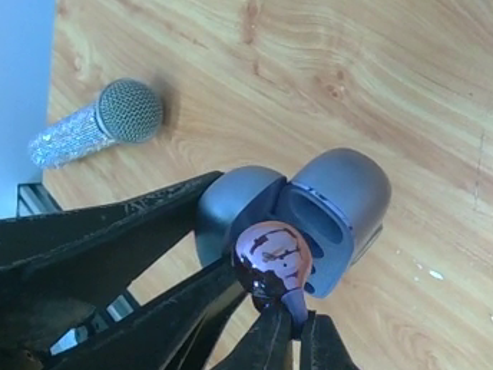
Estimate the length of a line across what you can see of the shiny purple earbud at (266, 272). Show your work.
Physical size ≈ 1.7 cm
Edges: (235, 270), (307, 276)
Size in the image = √((307 - 235)² + (276 - 270)²) = 72 px
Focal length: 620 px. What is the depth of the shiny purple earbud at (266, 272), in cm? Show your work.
Distance from the camera = focal length × physical size / size in the image = 620 × 1.7 / 72 = 14.6 cm
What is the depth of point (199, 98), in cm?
45.6
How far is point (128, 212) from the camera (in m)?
0.17
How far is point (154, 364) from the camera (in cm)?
13.9
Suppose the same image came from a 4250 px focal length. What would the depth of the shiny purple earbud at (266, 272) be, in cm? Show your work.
Distance from the camera = focal length × physical size / size in the image = 4250 × 1.7 / 72 = 100.3 cm
